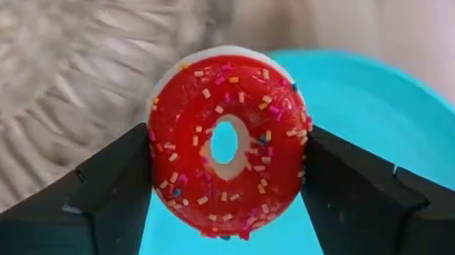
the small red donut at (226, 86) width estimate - 4 cm
